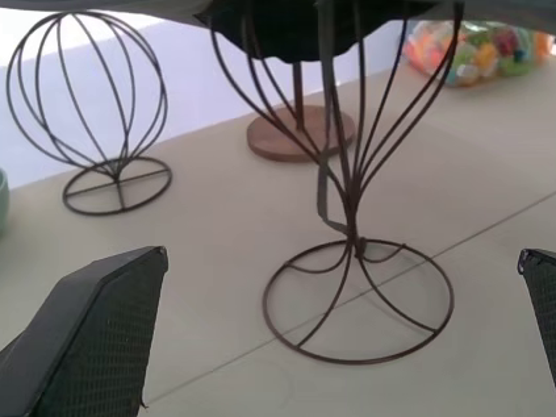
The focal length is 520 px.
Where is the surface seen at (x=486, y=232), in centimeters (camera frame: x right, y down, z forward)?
(19.2, 2.2, 46.6)

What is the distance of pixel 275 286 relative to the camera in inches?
17.26

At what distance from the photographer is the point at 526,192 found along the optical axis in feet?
1.68

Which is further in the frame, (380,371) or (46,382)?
(380,371)

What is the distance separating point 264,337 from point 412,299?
0.12 meters

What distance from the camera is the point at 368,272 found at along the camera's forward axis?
1.437ft

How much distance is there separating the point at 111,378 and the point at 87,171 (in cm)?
60.7

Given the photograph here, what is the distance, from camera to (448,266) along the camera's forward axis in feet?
1.42

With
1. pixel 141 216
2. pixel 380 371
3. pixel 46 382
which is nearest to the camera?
pixel 46 382

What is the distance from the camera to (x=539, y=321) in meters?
0.09

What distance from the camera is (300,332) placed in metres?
0.39

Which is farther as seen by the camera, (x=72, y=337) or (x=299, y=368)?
(x=299, y=368)

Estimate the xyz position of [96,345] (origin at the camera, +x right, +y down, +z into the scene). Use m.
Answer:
(-0.025, 0.019, 0.070)

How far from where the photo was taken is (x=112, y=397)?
0.243 feet

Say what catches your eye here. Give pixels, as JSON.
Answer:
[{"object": "stand", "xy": [358, 244]}]

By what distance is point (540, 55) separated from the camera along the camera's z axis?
2.570 feet

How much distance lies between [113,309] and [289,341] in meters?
0.32
